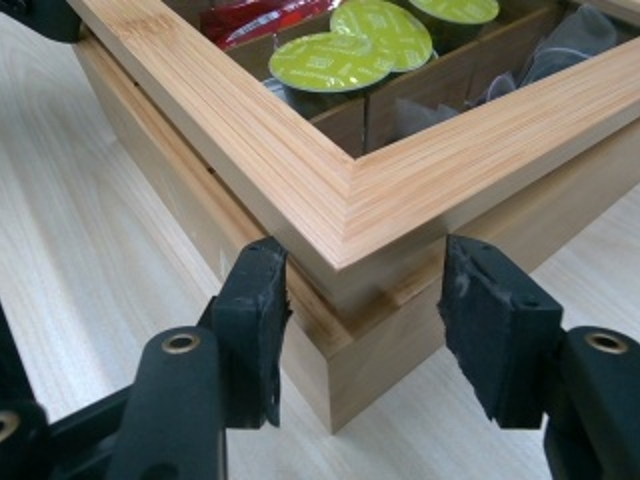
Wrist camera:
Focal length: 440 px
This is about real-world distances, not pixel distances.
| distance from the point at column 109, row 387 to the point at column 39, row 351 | 0.040 meters |
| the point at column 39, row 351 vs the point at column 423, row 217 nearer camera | the point at column 423, row 217 |
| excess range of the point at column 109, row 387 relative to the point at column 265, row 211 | 0.087 meters |
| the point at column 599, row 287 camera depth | 0.204 meters |
